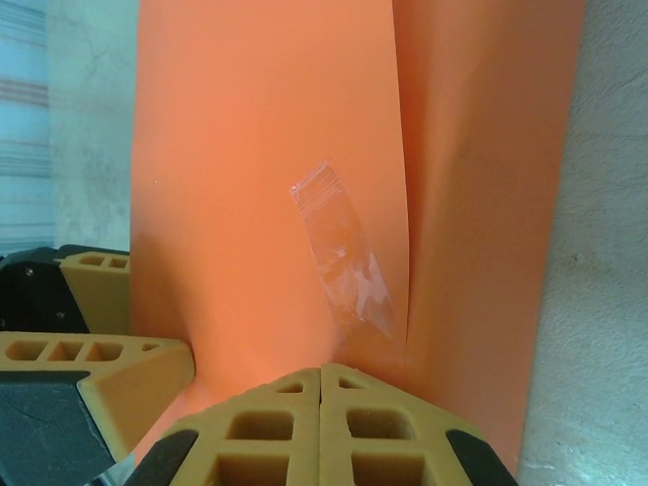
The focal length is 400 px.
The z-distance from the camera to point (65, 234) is 530 millimetres.
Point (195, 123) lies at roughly 130 millimetres from the camera.
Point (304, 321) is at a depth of 106 millimetres.
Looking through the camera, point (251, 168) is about 114 millimetres away.
